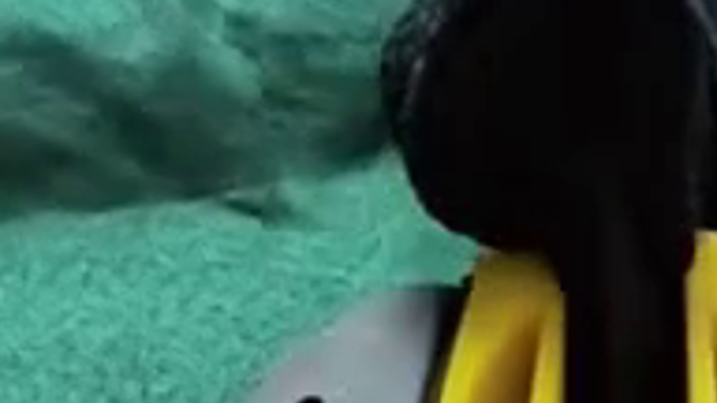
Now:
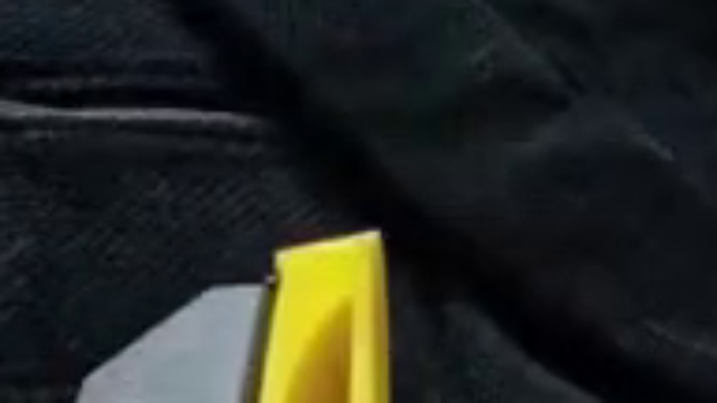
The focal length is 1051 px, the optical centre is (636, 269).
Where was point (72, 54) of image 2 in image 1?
out of view
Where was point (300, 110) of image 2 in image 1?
out of view
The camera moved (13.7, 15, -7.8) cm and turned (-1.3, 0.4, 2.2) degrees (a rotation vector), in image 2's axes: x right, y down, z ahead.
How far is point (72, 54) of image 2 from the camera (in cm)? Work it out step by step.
Match in image 1: out of view, so can't triangulate
Depth by eye: about 28.1 cm
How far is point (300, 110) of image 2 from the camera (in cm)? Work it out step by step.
Match in image 1: out of view, so can't triangulate
Depth by eye: about 31.8 cm
